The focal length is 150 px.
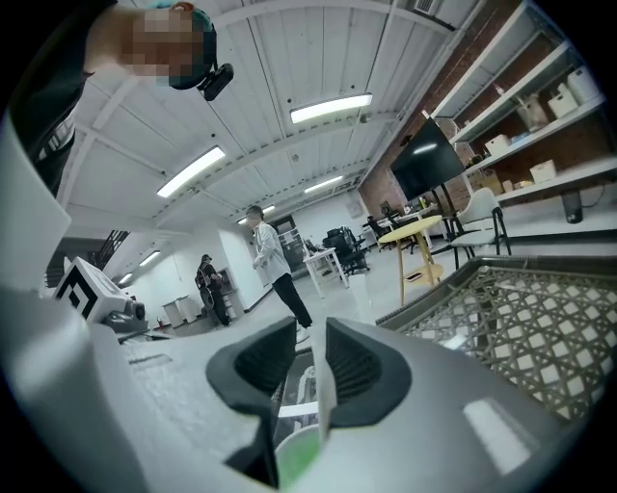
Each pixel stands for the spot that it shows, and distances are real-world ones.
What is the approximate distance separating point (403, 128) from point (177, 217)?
18.631ft

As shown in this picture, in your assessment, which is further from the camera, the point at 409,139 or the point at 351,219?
the point at 351,219

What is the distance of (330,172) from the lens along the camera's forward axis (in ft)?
13.967

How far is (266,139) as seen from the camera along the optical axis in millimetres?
2134

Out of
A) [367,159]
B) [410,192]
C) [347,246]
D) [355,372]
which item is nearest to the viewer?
[355,372]

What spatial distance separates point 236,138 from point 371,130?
293.5 cm

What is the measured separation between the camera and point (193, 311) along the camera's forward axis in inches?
133.78

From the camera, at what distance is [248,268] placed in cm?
442.8

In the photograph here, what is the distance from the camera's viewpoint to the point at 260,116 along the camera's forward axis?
5.358 ft

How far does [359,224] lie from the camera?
479.8 cm

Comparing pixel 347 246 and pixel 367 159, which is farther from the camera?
pixel 367 159

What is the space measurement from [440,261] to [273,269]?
226.5cm

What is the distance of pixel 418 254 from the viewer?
7.885 feet

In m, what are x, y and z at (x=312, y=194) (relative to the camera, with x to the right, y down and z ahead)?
(0.122, -1.686, 4.521)

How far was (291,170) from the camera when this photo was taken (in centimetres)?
344.1

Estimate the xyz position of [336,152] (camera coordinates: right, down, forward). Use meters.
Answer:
(0.710, -2.390, 3.296)

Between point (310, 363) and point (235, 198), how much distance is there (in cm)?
417.1

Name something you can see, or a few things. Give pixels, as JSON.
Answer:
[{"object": "straw", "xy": [328, 395]}]
